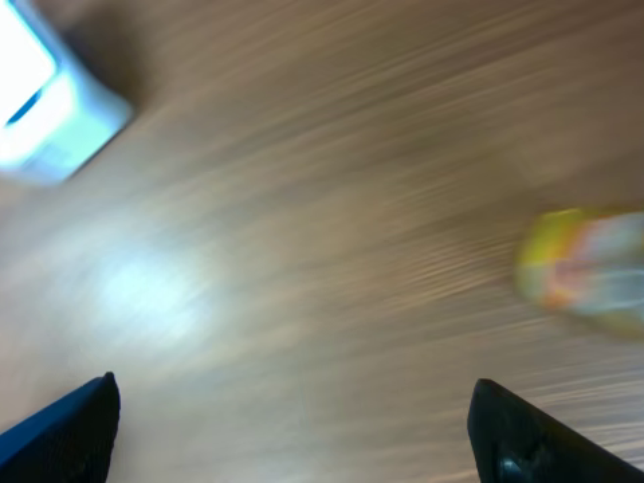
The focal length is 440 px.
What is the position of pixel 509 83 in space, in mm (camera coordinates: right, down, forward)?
(123, -104, 295)

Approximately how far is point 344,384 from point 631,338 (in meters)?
0.186

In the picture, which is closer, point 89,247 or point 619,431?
point 619,431

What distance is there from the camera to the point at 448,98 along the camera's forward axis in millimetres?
303

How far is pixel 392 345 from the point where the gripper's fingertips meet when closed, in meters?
0.230

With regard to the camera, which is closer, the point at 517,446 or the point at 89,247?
the point at 517,446

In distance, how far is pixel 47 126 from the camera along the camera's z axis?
1.023 ft

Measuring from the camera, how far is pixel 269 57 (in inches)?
13.07

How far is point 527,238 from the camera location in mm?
294

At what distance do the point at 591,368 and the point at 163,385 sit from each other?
0.315 metres

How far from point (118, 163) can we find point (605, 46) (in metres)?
0.366

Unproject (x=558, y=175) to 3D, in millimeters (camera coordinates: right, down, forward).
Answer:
(152, -43, 289)

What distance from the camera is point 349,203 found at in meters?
0.320

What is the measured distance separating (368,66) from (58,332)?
0.350 metres

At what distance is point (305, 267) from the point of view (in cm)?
32.8

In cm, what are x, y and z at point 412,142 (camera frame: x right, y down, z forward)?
(6.3, -6.9, 30.9)

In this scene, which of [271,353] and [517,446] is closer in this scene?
[517,446]

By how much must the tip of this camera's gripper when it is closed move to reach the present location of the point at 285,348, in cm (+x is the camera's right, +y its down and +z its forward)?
(-2.2, 4.7, 23.8)

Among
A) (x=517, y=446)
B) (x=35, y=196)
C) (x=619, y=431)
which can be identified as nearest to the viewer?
(x=517, y=446)

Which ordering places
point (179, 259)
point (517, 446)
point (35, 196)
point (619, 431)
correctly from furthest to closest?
1. point (35, 196)
2. point (179, 259)
3. point (619, 431)
4. point (517, 446)

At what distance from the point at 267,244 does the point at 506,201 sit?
17.1 centimetres

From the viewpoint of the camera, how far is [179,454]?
35.4 cm

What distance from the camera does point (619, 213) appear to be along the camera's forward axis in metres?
0.282

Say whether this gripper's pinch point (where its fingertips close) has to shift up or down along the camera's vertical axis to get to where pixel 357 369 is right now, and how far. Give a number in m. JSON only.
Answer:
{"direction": "down", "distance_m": 0.059}

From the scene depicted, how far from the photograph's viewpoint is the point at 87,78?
33.1cm

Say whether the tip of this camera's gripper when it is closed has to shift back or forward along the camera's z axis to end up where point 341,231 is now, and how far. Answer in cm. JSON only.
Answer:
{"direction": "forward", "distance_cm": 22.7}

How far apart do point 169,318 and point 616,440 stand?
326mm
